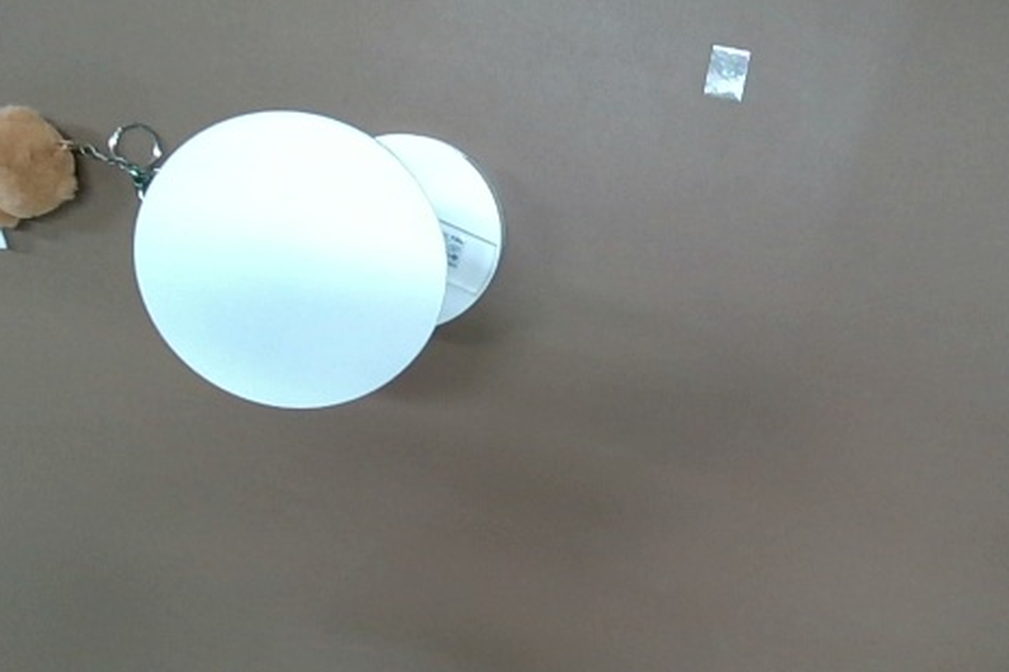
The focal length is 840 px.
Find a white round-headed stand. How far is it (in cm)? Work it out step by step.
Position in the image: (288, 262)
Edges: (285, 407), (341, 125)
Apparent size = √((341 − 285)² + (407 − 125)²) = 288 px
Physical size ≈ 11.5 cm
Depth = focal length × physical size / apparent size = 840 × 11.5 / 288 = 33.5 cm
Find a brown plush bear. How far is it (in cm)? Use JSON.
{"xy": [3, 167], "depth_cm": 48.1}
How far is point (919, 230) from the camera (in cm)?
54.3
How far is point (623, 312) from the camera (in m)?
0.553
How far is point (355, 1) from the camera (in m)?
0.502
